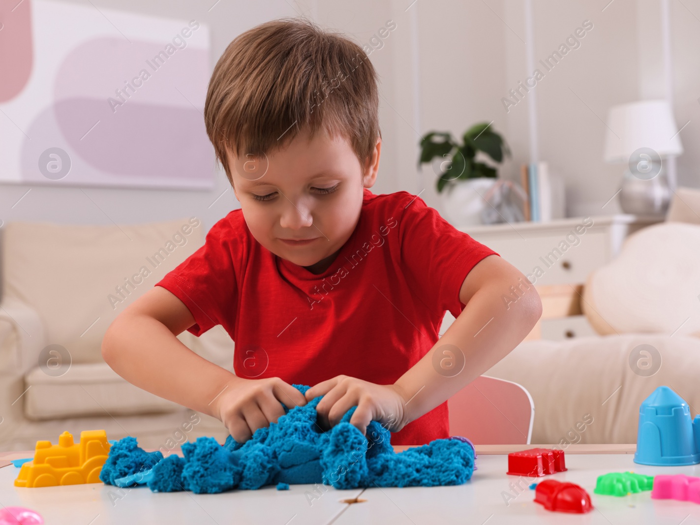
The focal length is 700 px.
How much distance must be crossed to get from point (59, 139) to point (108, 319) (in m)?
0.77

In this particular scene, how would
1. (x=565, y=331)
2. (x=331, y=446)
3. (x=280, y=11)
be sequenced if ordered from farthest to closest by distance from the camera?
1. (x=280, y=11)
2. (x=565, y=331)
3. (x=331, y=446)

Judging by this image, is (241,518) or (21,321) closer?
(241,518)

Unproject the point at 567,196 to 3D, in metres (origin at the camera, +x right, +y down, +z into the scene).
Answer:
(0.99, -0.30, 3.18)

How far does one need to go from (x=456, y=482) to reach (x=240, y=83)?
18.6 inches

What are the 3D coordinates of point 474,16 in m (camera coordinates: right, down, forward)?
(0.61, -1.19, 3.40)

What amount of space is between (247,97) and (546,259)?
217 cm

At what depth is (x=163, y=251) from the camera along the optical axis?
2.60 m

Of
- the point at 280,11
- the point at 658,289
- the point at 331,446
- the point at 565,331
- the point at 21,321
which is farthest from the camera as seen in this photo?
the point at 280,11

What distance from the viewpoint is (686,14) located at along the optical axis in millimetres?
2775

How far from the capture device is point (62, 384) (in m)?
2.07

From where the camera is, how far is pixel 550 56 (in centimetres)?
322

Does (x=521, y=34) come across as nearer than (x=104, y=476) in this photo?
No

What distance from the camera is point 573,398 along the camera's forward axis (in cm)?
128

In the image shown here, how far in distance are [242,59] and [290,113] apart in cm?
11

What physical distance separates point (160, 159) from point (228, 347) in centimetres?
98

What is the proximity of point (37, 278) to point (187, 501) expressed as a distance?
7.30 feet

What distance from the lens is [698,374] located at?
120 centimetres

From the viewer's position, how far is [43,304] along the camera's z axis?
2434mm

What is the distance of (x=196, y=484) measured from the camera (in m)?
0.49

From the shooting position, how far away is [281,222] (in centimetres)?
71

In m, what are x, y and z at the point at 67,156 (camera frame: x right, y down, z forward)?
(-1.10, -0.41, 2.72)

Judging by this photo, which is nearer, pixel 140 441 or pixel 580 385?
pixel 580 385
